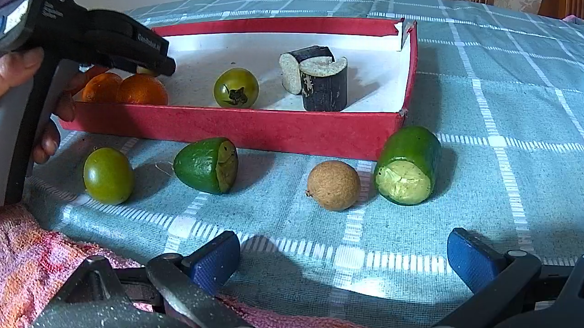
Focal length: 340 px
The answer for where the brown fruit near x=333, y=185 is vertically in the image relative to the red box near x=238, y=126 is down.
If the brown fruit near x=333, y=185 were picked up and set down at the green tomato near x=235, y=87, it would have traveled across the image to the left.
The brown fruit near x=333, y=185 lies, in relation to the red box near x=238, y=126, on the right side of it in the image.
Toward the brown fruit near x=333, y=185, the green tomato near x=235, y=87 must move in the image in this vertical direction: down.
